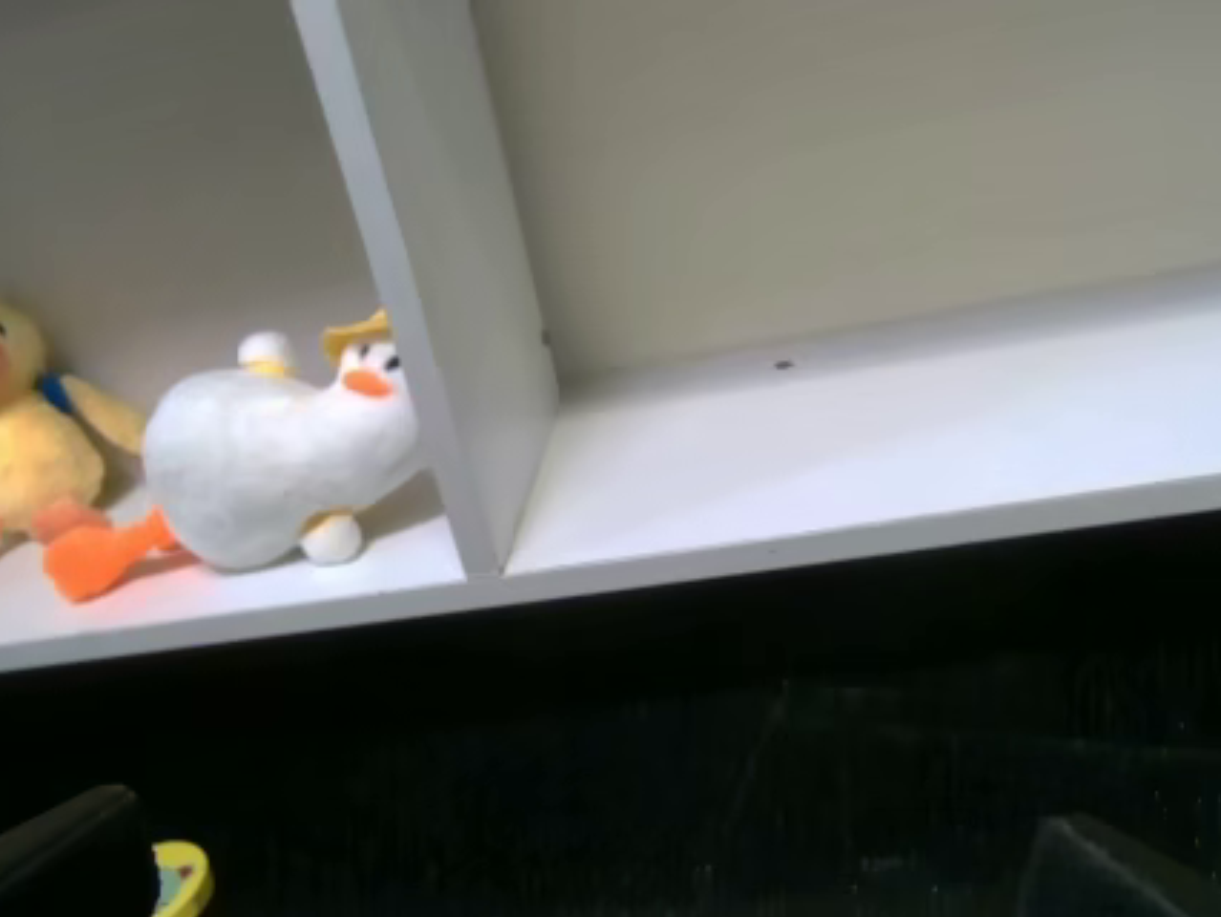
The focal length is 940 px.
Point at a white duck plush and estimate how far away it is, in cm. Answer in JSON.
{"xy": [276, 454], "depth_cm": 33.4}
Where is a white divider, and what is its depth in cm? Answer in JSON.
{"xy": [391, 47], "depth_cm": 28.2}
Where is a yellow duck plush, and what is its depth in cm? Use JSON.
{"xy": [10, 439], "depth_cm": 42.5}
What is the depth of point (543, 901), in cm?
30.6
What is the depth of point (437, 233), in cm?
30.2
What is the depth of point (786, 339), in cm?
47.2
